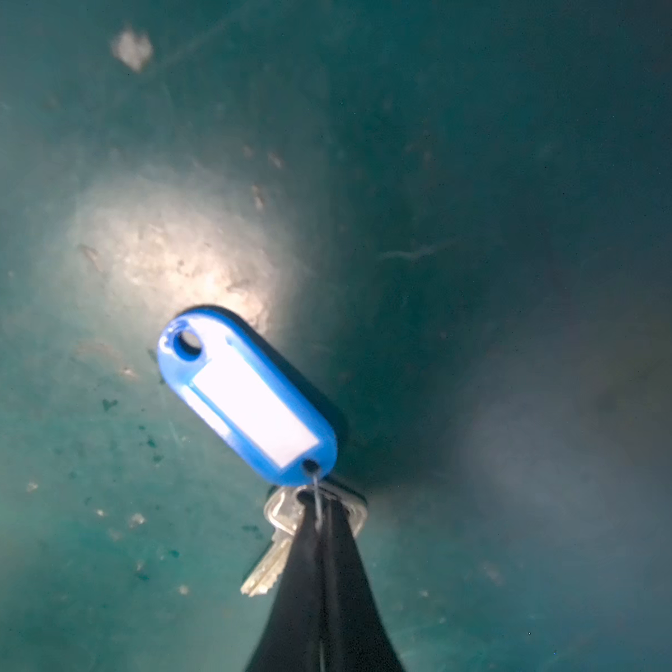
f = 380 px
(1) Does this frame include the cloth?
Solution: nope
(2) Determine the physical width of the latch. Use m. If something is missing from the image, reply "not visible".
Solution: not visible
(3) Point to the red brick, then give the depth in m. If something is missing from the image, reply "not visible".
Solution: not visible
